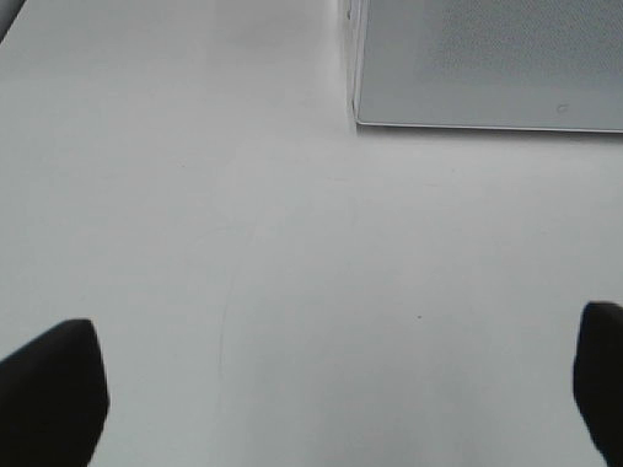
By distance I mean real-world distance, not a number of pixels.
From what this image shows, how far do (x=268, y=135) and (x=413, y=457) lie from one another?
29.8 cm

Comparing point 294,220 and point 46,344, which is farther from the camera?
point 294,220

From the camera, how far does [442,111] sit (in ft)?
1.697

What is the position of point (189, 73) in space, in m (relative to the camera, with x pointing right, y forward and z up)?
(-0.117, 0.591, 0.154)

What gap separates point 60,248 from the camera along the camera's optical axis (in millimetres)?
452

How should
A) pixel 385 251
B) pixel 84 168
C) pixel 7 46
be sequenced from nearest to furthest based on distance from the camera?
pixel 385 251 → pixel 84 168 → pixel 7 46

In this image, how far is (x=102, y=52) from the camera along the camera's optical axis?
23.92 inches

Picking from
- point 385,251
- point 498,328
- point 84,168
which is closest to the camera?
point 498,328

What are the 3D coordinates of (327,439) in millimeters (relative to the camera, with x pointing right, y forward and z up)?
(10, 364, -123)

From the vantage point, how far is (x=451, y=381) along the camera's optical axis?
0.389 m

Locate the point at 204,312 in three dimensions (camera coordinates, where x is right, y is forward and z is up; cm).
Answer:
(-7.3, 41.9, -5.4)

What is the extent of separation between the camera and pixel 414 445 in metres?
0.362

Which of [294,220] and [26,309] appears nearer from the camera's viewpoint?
[26,309]

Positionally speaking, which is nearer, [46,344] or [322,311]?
[46,344]

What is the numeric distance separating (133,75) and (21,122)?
0.108 m

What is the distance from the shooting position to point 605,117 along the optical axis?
0.520m

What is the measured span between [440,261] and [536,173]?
135mm

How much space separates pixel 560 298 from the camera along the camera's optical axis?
431 millimetres

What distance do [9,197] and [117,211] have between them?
85mm

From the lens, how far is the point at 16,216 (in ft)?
1.544

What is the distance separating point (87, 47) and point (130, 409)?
0.390 meters

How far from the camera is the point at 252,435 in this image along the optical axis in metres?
0.365

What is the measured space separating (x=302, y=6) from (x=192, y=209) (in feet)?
1.029
